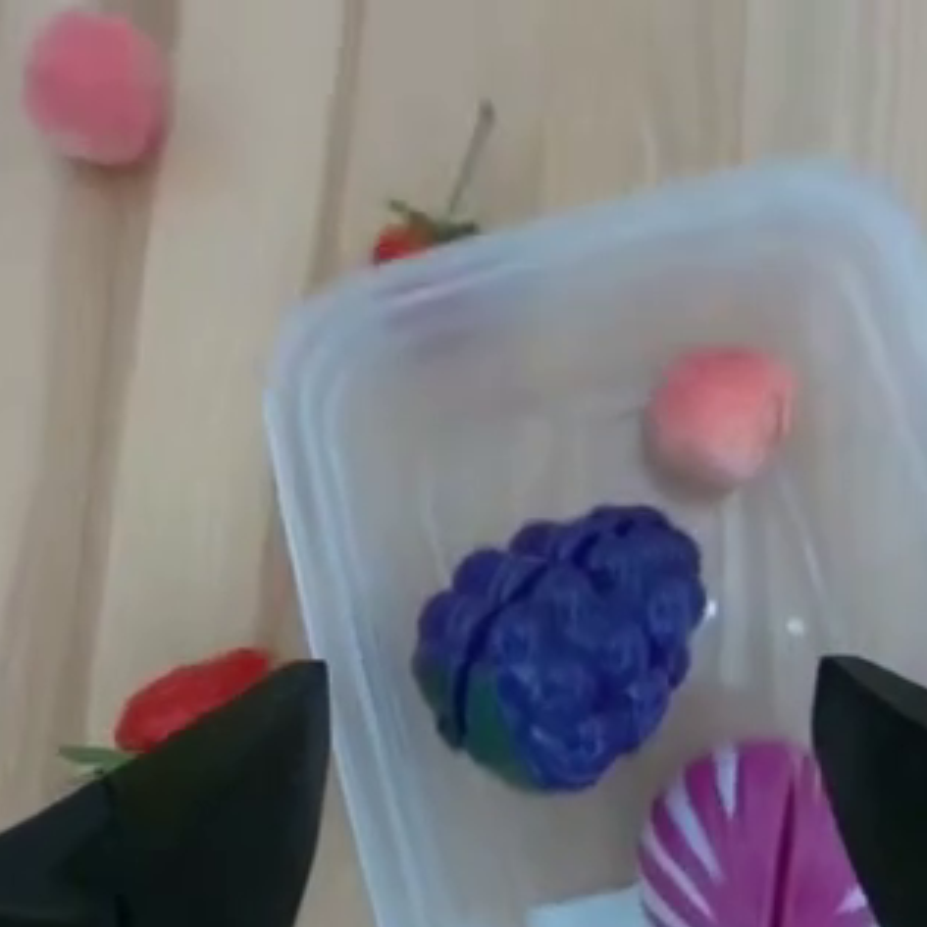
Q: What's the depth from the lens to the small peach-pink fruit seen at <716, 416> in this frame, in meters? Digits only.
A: 0.190
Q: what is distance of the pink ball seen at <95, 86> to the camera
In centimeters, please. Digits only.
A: 21.4
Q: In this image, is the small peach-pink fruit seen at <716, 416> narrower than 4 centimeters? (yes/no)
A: yes
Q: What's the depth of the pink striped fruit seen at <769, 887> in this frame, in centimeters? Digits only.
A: 16.5
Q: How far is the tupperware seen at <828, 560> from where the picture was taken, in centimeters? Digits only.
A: 21.2
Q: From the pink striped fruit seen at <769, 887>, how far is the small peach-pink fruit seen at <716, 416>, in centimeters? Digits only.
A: 8.9
